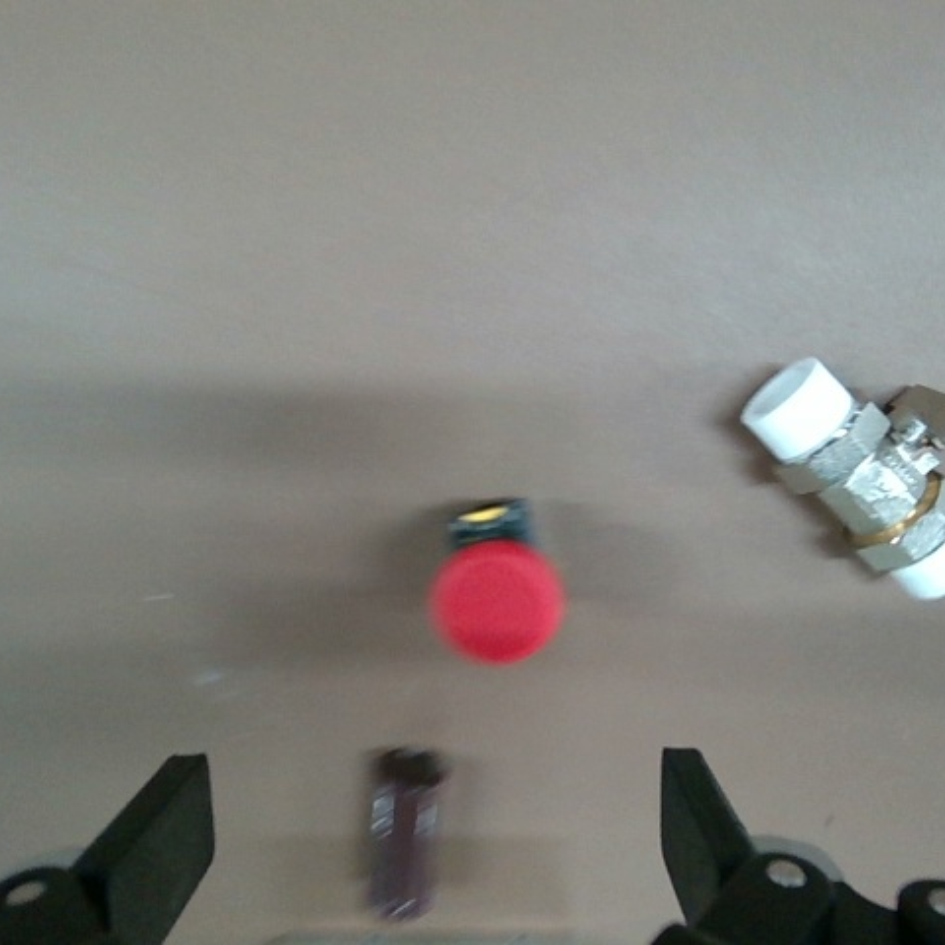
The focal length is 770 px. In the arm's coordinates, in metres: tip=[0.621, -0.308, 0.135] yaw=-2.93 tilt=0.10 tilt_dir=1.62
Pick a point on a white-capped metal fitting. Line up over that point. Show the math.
White-capped metal fitting: at (865, 483)
Spot straight below the gripper: (457, 645)
Gap right in the image ≈ 0.138 m
Gap up in the image ≈ 0.039 m
Image right, in the arm's axes = (cos(yaw), sin(yaw)) = (cos(-2.93), sin(-2.93)) = (-0.978, -0.210)
Image up, in the arm's axes = (-sin(yaw), cos(yaw)) = (0.210, -0.978)
Move = gap right × image right + gap up × image up = 0.138 × (-0.978, -0.210) + 0.039 × (0.210, -0.978) = (-0.127, -0.067) m
New position = tip + move = (0.621, -0.308) + (-0.127, -0.067) = (0.494, -0.375) m
Distance to move = √((-0.127)² + (-0.067)²) = 0.144 m
Lined up before moving (within 0.02 m)? 0.144 ≥ 0.02, so no
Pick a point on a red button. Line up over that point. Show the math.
Red button: at (497, 597)
Spot straight below the gripper: (457, 645)
Gap right in the image ≈ 0.012 m
Gap up in the image ≈ 0.015 m
Image right, in the arm's axes = (cos(yaw), sin(yaw)) = (cos(-2.93), sin(-2.93)) = (-0.978, -0.210)
Image up, in the arm's axes = (-sin(yaw), cos(yaw)) = (0.210, -0.978)
Move = gap right × image right + gap up × image up = 0.012 × (-0.978, -0.210) + 0.015 × (0.210, -0.978) = (-0.009, -0.017) m
New position = tip + move = (0.621, -0.308) + (-0.009, -0.017) = (0.612, -0.325) m
Distance to move = √((-0.009)² + (-0.017)²) = 0.019 m
Lined up before moving (within 0.02 m)? 0.019 < 0.02, so yes
